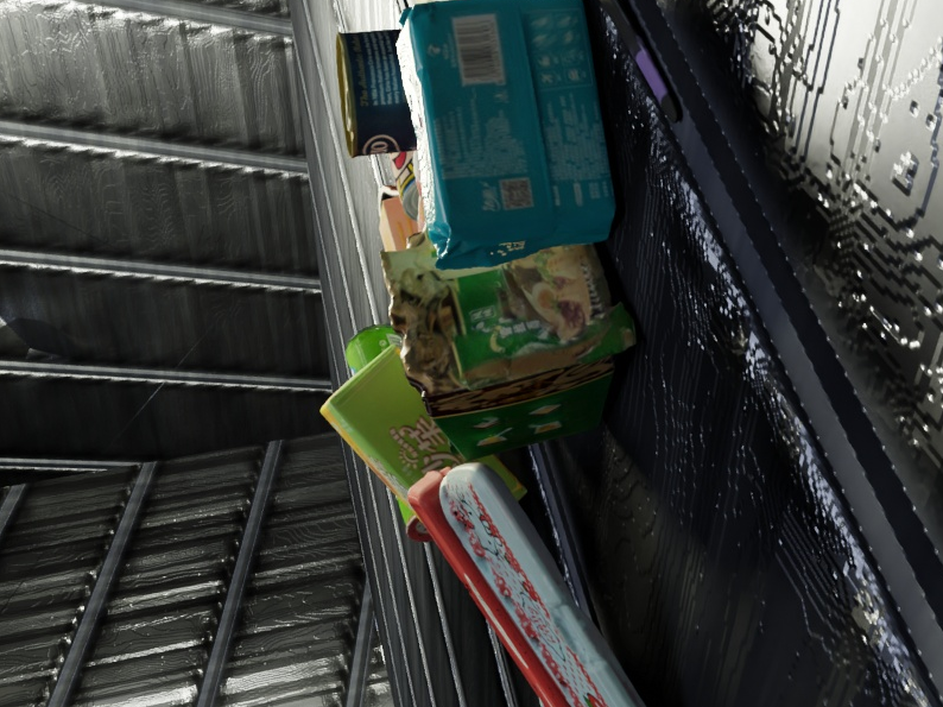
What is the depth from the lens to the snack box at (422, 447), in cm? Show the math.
Edges: (384, 349), (520, 497)
Actual size parallel to the image plane ≈ 17.0 cm
Size in pixels = √((520 − 384)² + (497 − 349)²) = 201 px
Focal length ≈ 1090 px
Distance = focal length × actual size ÷ size in pixels = 1090 × 17.0 ÷ 201 = 92.2 cm
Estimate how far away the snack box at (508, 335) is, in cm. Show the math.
Edges: (391, 325), (634, 325)
Actual size parallel to the image plane ≈ 13.3 cm
Size in pixels = 634 − 391 = 243 px
Distance = focal length × actual size ÷ size in pixels = 1090 × 13.3 ÷ 243 = 59.7 cm
